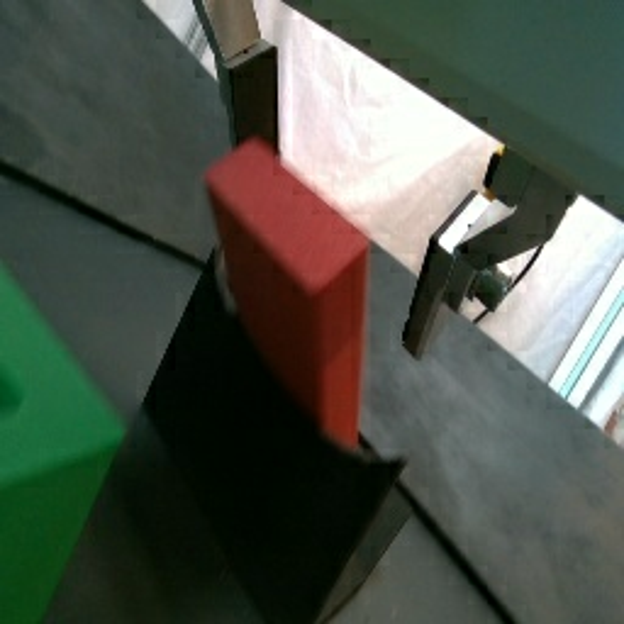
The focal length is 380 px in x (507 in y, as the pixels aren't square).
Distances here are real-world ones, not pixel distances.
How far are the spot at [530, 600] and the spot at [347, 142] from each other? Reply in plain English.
Best guess: 0.576 meters.
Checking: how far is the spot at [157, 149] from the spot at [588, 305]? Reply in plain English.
Around 0.555 meters, point to point.
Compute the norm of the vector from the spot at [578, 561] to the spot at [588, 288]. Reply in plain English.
0.292 meters
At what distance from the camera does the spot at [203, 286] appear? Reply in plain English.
I'd estimate 0.192 meters.
